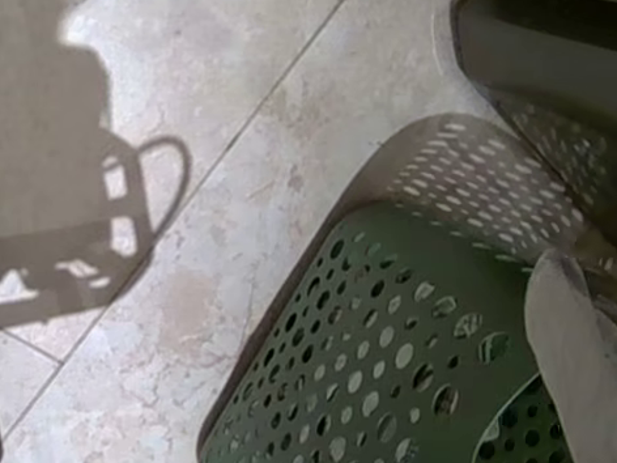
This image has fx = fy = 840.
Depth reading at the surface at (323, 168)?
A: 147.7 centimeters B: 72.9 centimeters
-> B
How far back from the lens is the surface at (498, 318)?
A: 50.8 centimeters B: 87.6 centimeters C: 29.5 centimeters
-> A
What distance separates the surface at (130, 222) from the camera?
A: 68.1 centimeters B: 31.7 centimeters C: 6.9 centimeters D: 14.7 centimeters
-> A
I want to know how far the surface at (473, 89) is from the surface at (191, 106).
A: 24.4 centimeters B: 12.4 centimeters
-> A
